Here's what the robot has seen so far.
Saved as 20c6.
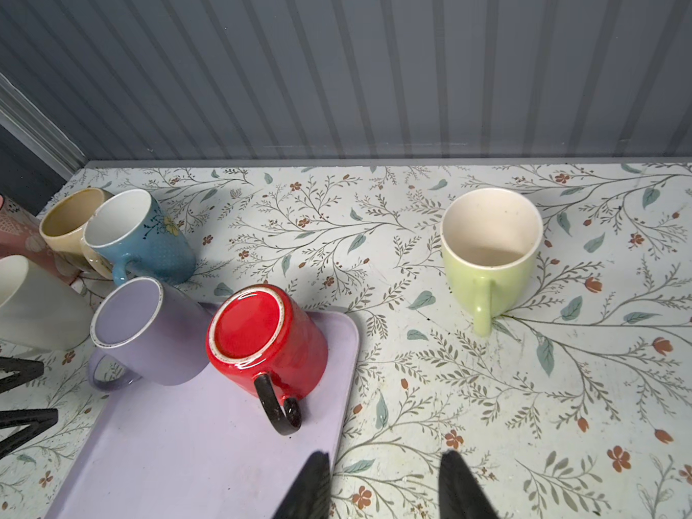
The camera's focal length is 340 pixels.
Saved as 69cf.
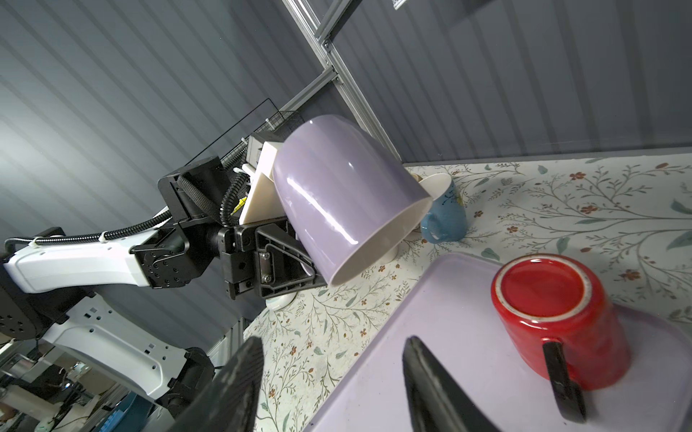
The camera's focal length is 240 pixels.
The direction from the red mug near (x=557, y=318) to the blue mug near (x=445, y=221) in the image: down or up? Up
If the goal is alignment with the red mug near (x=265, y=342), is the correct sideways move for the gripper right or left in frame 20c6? Left
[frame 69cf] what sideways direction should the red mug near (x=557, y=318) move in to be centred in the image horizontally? Left
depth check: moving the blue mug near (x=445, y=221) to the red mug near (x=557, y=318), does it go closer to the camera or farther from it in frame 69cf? Closer
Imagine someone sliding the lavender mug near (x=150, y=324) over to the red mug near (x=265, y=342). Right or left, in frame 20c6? Right
